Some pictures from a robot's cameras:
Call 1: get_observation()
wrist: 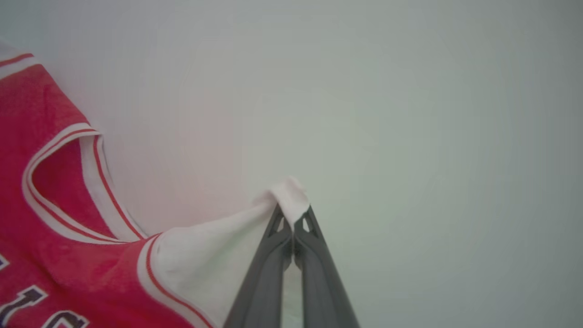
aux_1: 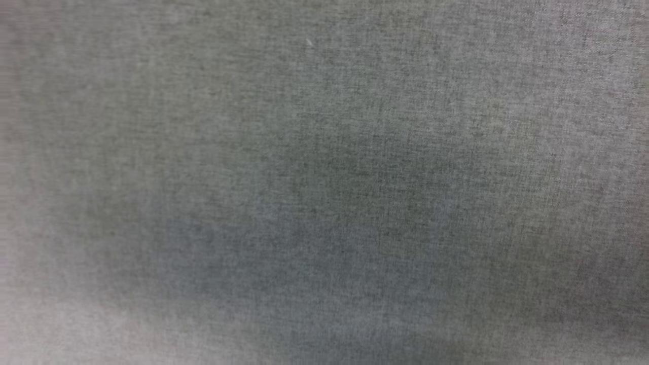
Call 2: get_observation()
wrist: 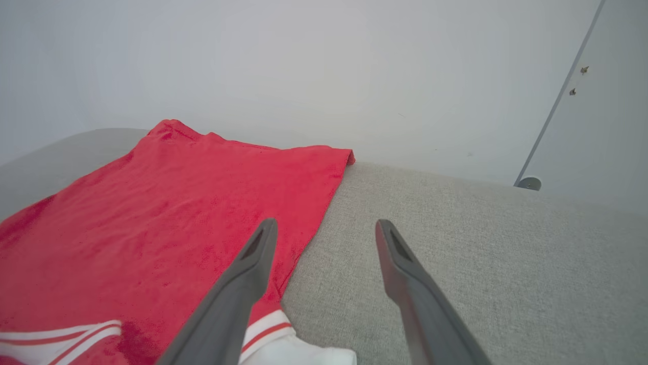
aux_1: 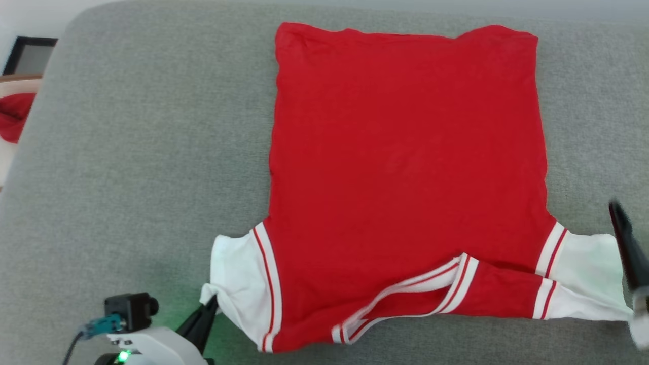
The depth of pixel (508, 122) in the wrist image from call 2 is 44.8 centimeters.
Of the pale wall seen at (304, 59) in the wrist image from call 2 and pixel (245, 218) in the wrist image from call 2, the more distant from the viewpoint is the pale wall seen at (304, 59) in the wrist image from call 2.
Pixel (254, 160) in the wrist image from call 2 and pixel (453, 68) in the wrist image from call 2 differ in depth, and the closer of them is pixel (254, 160) in the wrist image from call 2.
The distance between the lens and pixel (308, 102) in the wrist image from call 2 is 55.1 centimeters.
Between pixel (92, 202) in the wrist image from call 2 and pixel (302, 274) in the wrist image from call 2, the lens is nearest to pixel (302, 274) in the wrist image from call 2.
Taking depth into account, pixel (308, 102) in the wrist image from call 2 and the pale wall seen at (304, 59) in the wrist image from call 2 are 8.5 centimeters apart.
